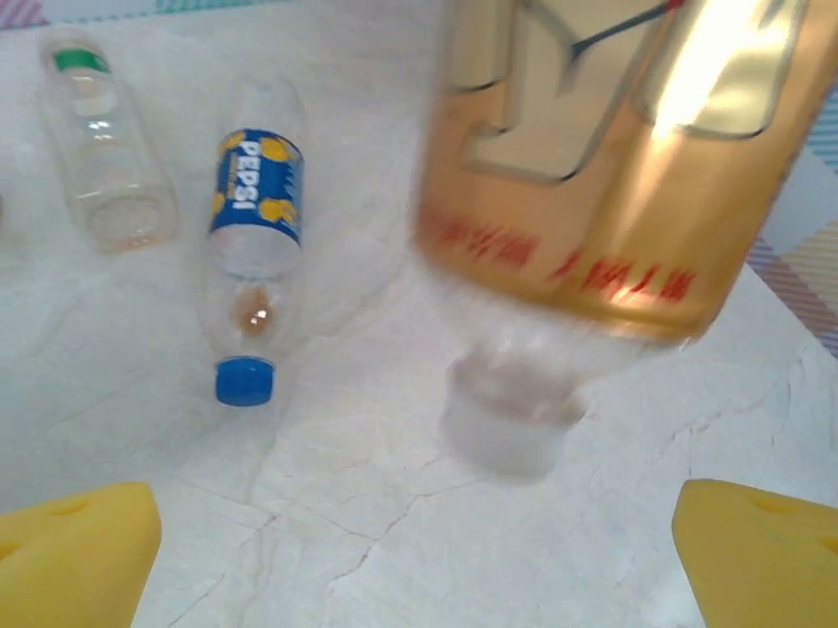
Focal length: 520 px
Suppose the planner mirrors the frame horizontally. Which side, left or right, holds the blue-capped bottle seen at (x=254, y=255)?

Right.

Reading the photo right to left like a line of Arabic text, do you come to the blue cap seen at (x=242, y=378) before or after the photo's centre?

After.

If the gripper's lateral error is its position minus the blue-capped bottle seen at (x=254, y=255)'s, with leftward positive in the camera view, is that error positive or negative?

Negative.

